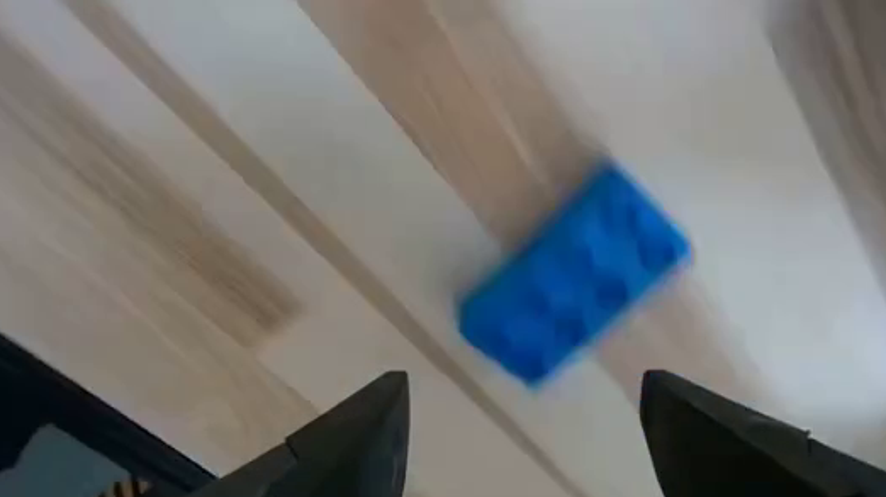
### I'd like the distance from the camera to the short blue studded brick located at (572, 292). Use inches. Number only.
6

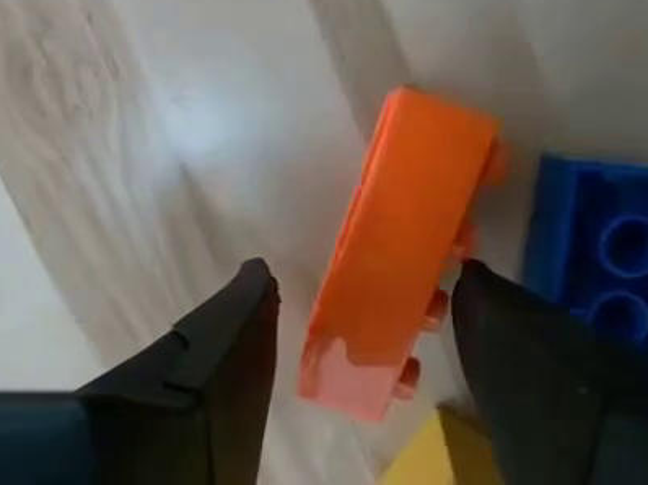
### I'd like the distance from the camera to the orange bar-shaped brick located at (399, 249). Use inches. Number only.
4

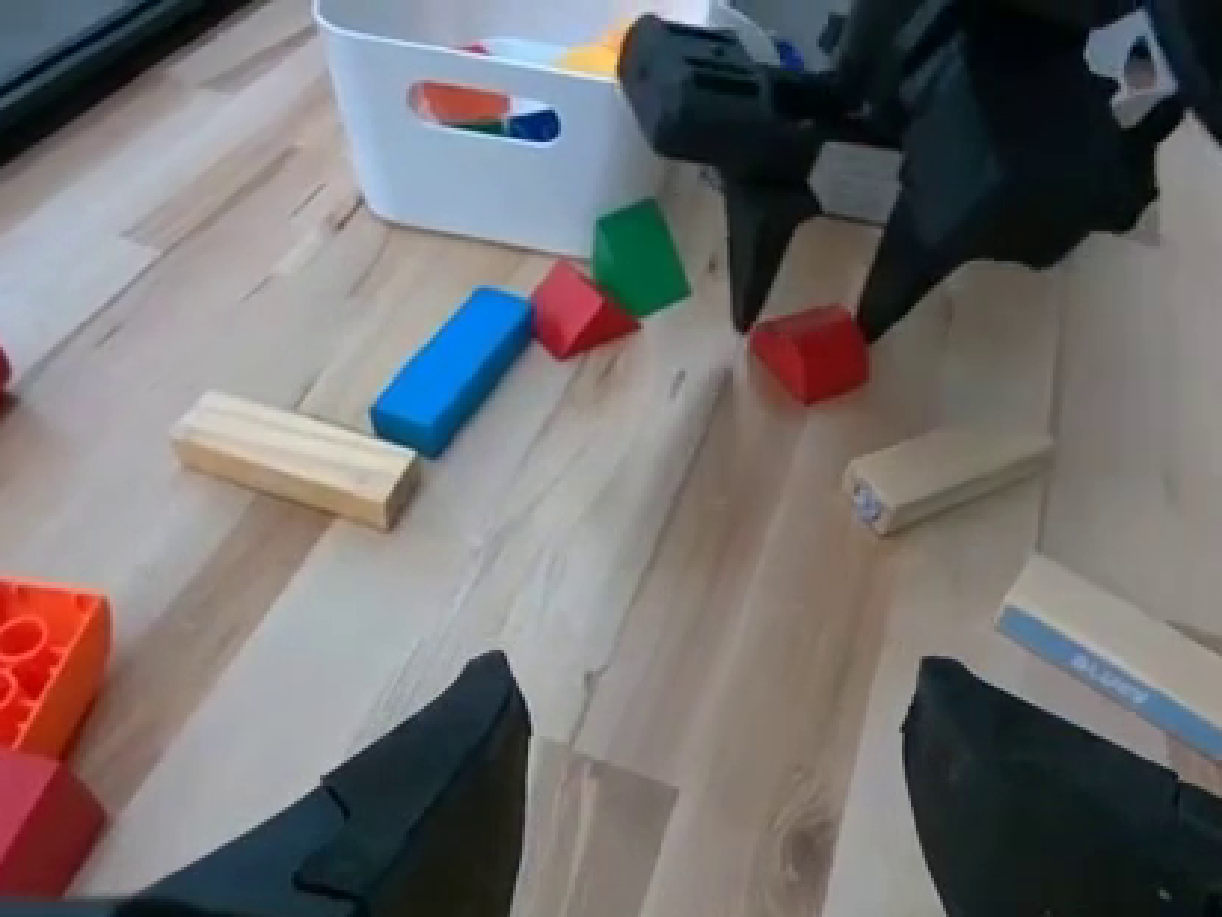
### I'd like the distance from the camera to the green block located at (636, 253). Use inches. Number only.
15

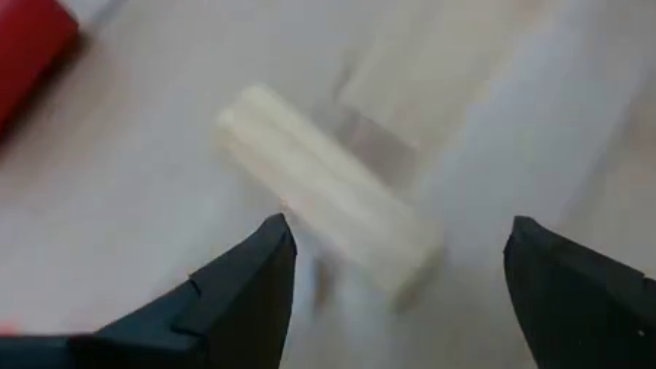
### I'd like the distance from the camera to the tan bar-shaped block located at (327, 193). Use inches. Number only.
6

